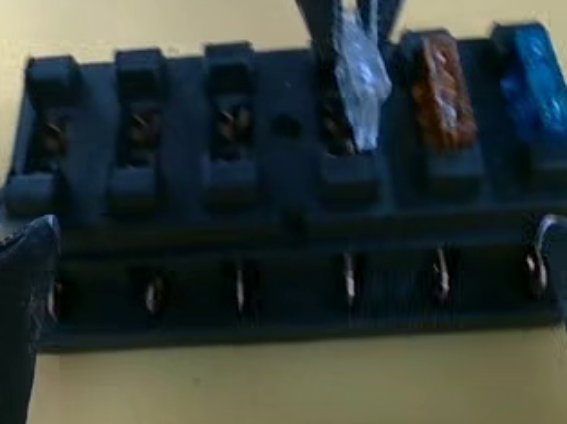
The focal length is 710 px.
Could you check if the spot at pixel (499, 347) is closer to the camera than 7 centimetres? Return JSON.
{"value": false}

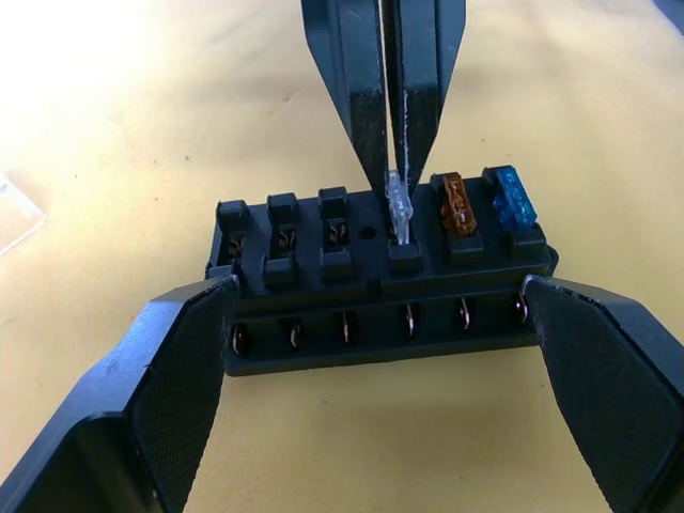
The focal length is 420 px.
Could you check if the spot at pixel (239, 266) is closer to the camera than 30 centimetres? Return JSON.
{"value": true}

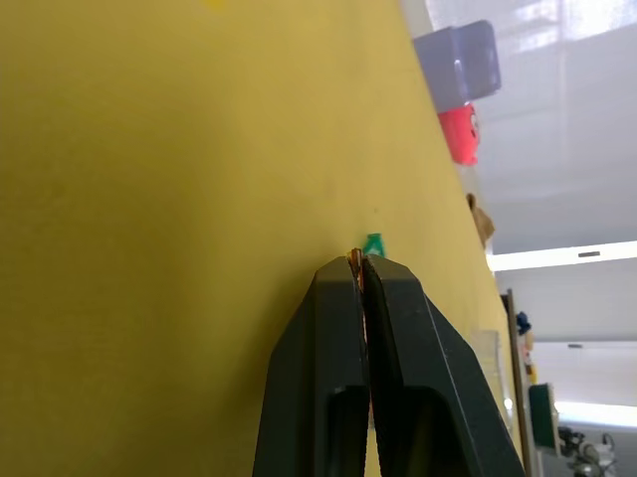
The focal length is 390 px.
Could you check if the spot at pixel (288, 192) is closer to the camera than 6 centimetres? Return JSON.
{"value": false}

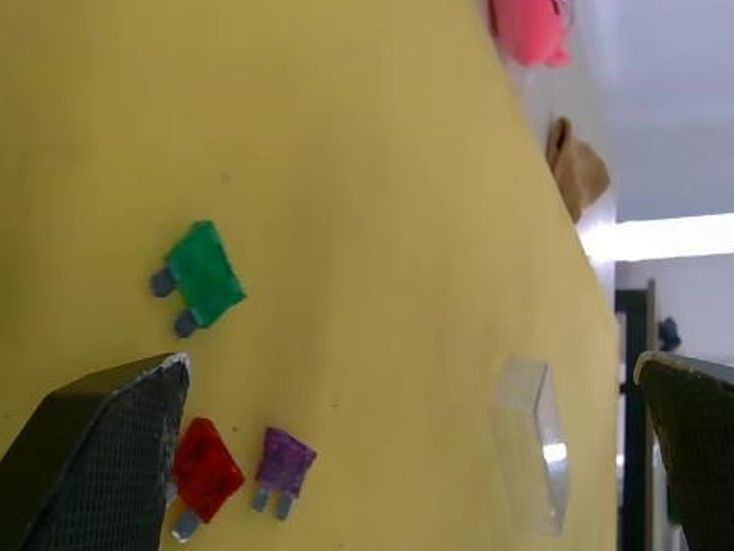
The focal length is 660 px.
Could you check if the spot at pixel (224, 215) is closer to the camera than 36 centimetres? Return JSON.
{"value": true}

